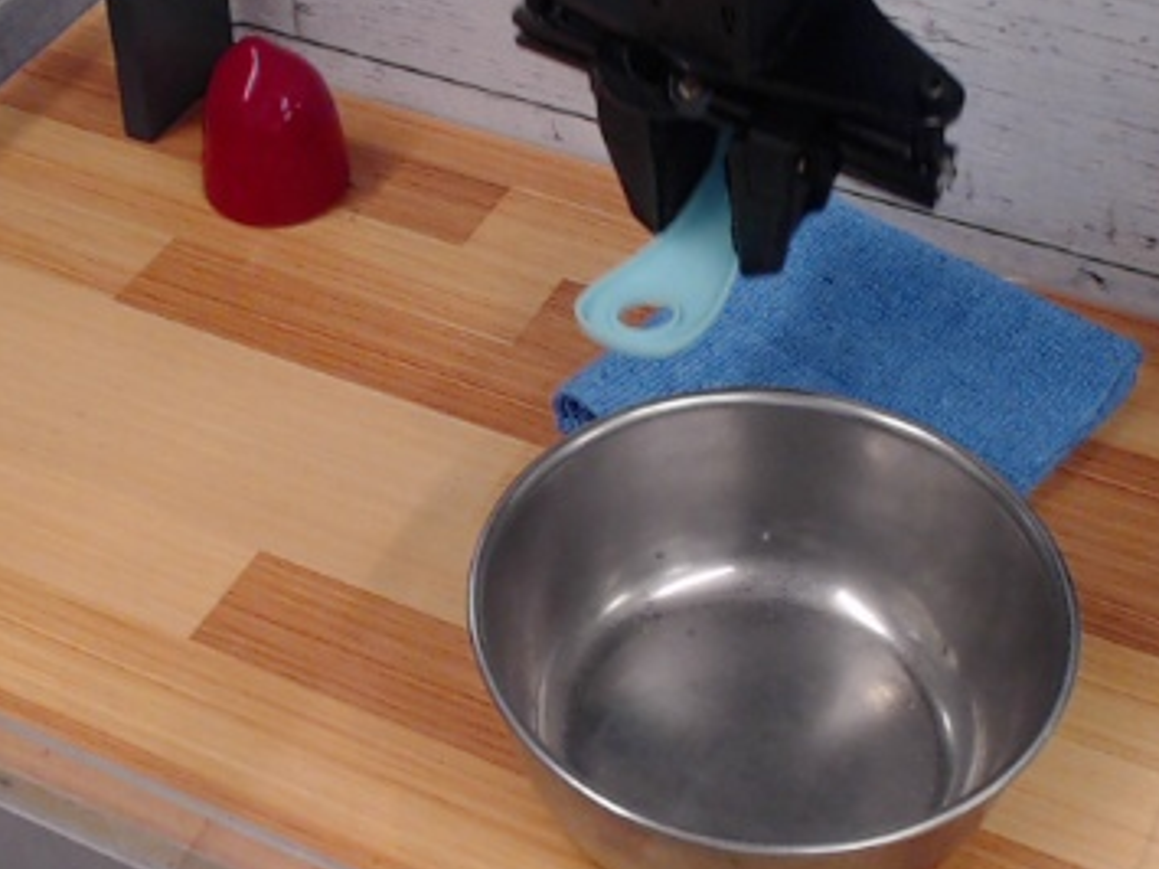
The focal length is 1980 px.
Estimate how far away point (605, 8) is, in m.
0.40
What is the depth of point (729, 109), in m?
0.41
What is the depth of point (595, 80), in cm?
41.7
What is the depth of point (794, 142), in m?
0.40
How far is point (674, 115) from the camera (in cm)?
43.8
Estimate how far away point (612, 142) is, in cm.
43.3
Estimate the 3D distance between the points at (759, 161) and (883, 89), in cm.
3.2
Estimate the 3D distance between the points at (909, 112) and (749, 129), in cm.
3.8
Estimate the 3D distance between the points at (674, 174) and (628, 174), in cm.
1.4
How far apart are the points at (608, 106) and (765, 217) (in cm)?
4.1
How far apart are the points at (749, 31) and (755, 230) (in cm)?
5.8
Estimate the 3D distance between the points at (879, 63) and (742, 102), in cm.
3.3
